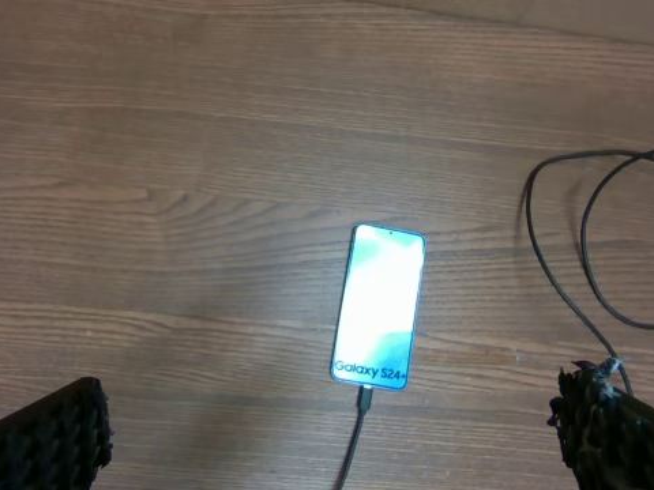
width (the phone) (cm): 7.6
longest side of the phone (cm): 15.6
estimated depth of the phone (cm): 43.4
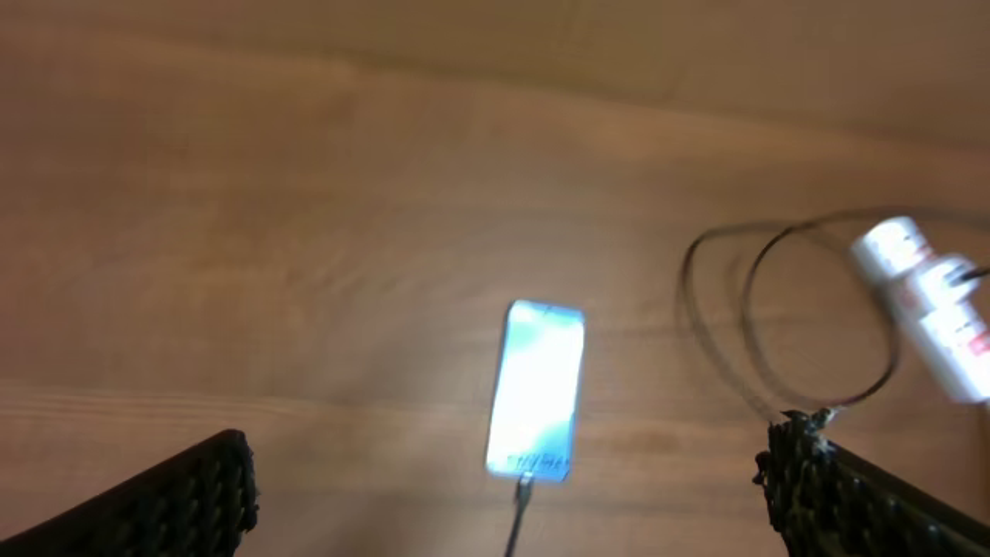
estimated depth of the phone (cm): 46.7
